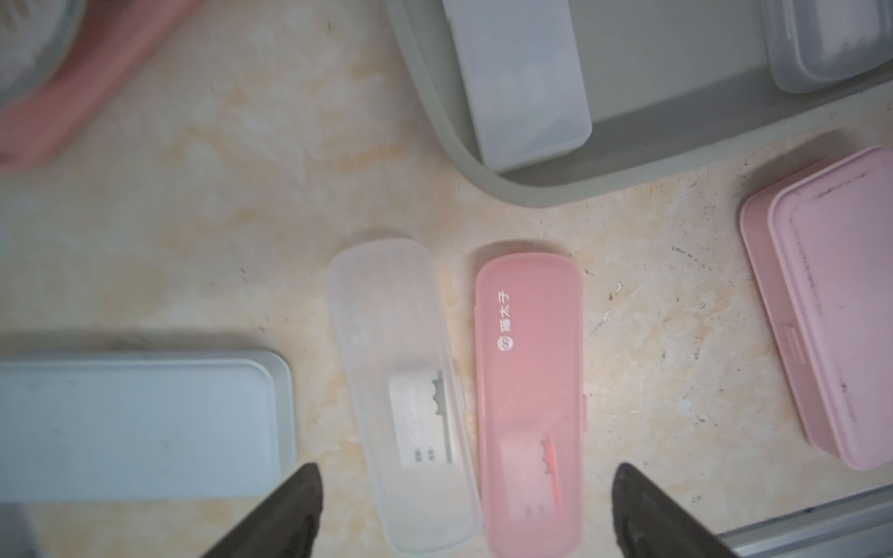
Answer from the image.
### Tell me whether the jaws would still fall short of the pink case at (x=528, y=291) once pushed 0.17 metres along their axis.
no

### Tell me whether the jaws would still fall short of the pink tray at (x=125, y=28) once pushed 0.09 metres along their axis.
yes

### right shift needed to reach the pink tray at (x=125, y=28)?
no

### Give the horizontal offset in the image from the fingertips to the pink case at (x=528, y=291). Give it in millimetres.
51 to the right

